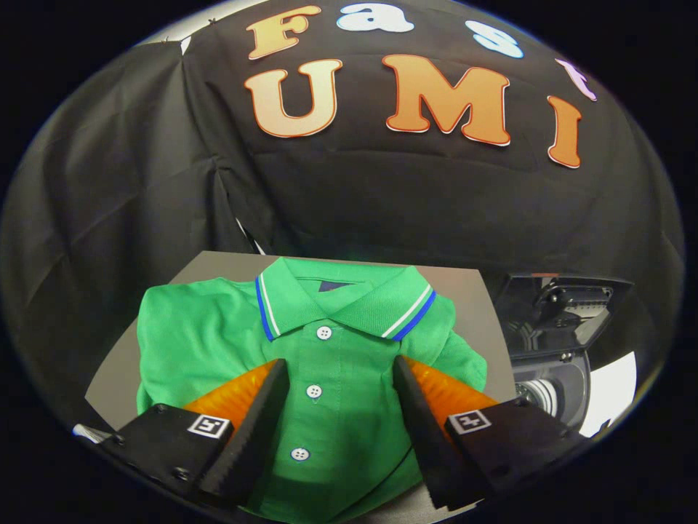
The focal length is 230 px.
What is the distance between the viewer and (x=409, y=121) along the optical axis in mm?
532

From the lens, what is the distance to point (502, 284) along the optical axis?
0.871 meters

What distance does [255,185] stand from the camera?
30.16 inches

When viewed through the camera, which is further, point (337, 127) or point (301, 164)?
point (301, 164)

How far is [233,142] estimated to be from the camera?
62.2 cm

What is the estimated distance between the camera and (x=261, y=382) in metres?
0.109

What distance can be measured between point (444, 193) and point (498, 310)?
0.747 m

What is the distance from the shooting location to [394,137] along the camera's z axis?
0.578m

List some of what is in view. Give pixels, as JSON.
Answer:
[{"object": "folded green polo shirt", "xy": [334, 349]}, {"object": "grey desk", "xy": [116, 378]}, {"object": "washing machine", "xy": [552, 378]}]

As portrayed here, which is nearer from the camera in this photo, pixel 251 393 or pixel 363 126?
pixel 251 393

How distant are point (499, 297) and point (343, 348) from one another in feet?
3.441

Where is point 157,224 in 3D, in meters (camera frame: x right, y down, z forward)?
(-0.590, -0.138, 0.532)

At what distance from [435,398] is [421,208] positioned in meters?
0.728

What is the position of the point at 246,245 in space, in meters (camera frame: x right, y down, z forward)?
(-0.412, -0.077, 0.877)

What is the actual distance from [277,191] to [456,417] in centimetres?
85.3

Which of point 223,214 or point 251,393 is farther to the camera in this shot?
point 223,214

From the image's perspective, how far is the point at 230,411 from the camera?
0.074 m

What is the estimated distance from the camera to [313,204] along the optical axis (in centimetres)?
79.7
